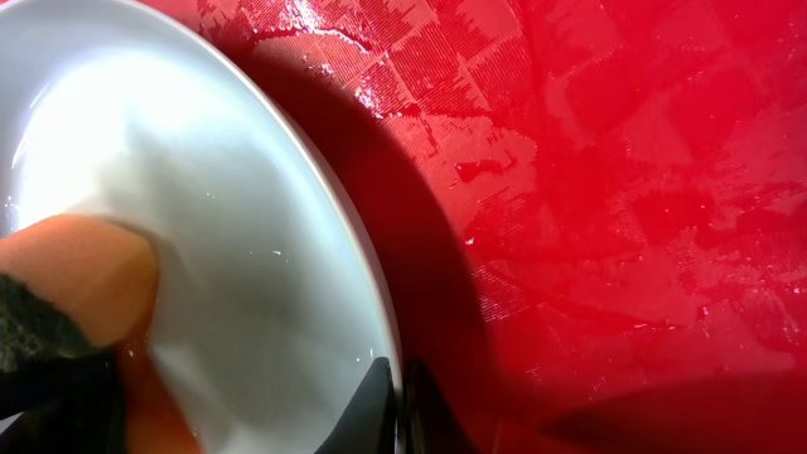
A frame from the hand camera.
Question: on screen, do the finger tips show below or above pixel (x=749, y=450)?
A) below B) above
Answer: B

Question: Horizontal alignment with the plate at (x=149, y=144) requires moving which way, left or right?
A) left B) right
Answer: A

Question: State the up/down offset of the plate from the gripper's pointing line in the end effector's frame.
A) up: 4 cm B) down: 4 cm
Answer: A

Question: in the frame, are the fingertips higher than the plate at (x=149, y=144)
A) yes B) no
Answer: B

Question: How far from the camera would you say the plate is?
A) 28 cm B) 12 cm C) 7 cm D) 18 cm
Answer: B

